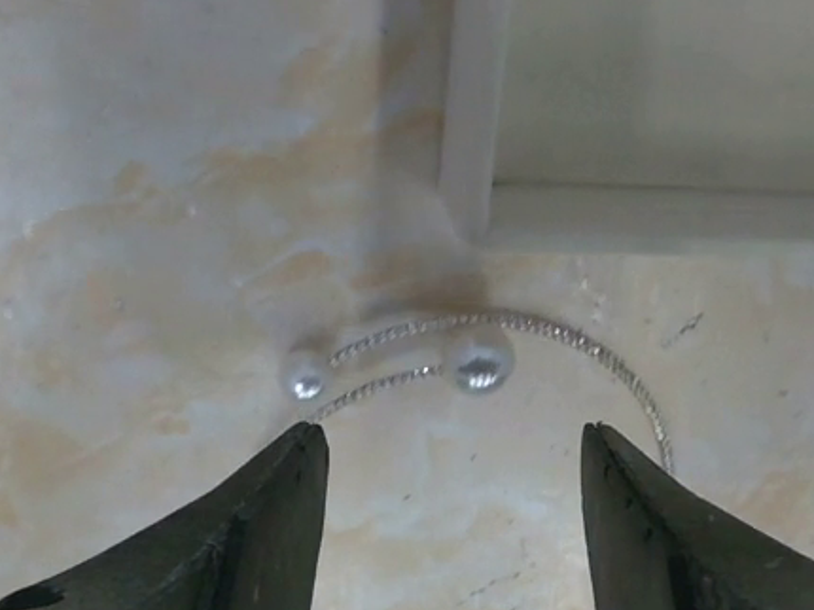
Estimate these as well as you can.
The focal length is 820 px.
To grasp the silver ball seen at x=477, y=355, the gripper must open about 1.6 cm.
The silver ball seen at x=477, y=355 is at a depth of 18.0 cm.
